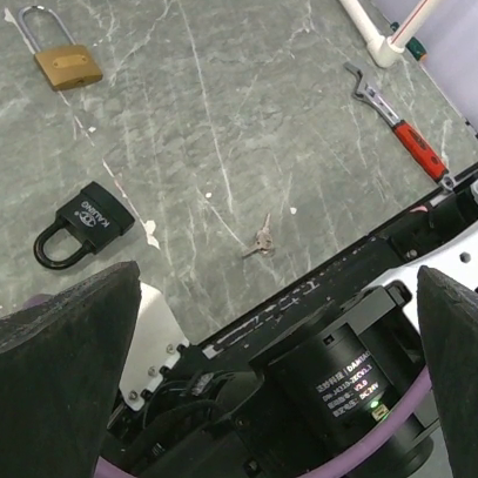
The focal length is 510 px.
Operator: Which side of the small silver key @ (260, 237), left or right, should a spoon go if it must sit between the small silver key @ (260, 237) and the brass padlock @ (65, 60) in the picture?
Robot: left
Operator: Of the small silver key @ (260, 237) or the brass padlock @ (65, 60), which would a left-moving sweep hit last?
Robot: the brass padlock
Operator: When the black padlock @ (82, 226) is dragged toward the photo's centre, which side of it trails, left or right?
Robot: left
Operator: In which direction, right or left, would the black padlock @ (82, 226) travel across the frame if it were taken away from the middle?
Robot: left
